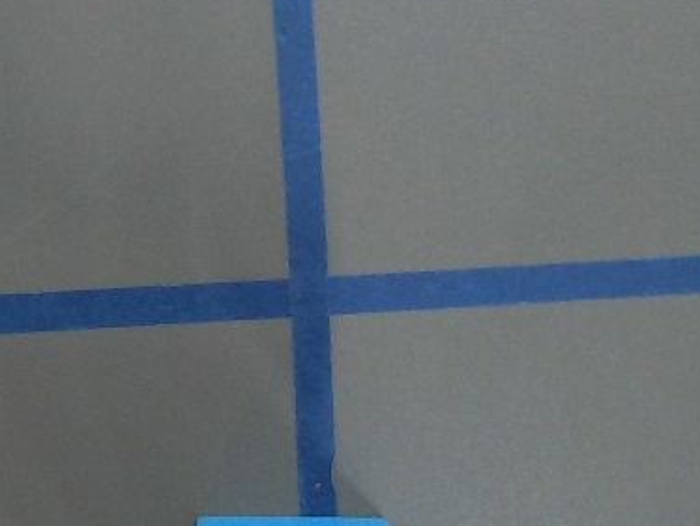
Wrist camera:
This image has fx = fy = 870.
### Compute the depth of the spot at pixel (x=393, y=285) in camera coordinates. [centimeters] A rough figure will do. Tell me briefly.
Estimated at 23 cm.

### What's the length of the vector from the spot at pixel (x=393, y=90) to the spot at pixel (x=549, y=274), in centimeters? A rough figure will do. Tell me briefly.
It comes to 6 cm.

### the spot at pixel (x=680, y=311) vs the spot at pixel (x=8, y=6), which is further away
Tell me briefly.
My answer is the spot at pixel (x=680, y=311).

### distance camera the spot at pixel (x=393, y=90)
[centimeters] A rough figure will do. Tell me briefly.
I'd estimate 22 cm.

